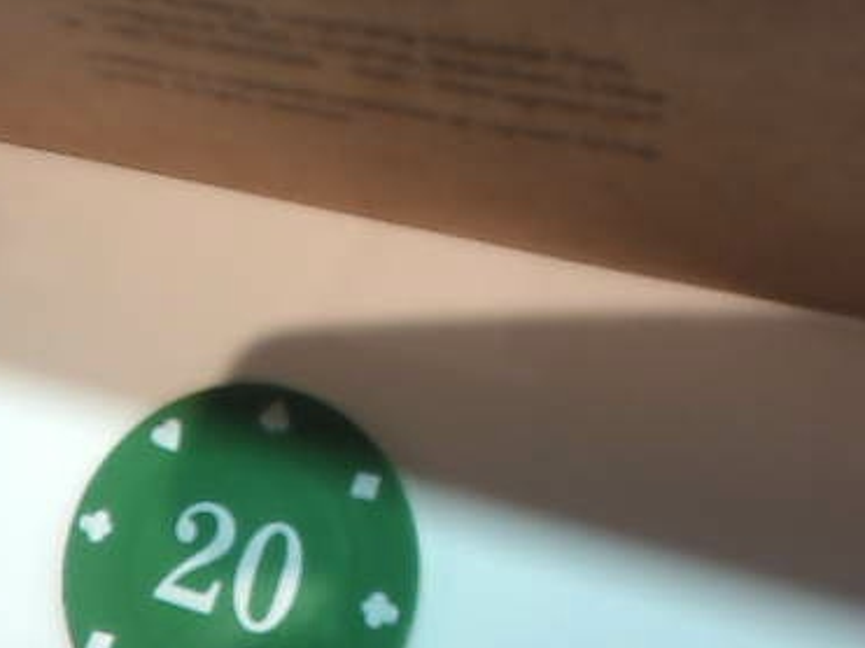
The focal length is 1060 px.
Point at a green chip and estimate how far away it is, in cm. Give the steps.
Position in the image: (243, 534)
Opposite edges: (64, 573), (416, 573)
Size in pixels = 416 − 64 = 352 px
Physical size ≈ 3.9 cm
Distance = focal length × physical size ÷ size in pixels = 1060 × 3.9 ÷ 352 = 11.7 cm
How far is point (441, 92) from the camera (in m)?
0.09
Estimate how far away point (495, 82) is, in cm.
8.2
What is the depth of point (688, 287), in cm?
10.8
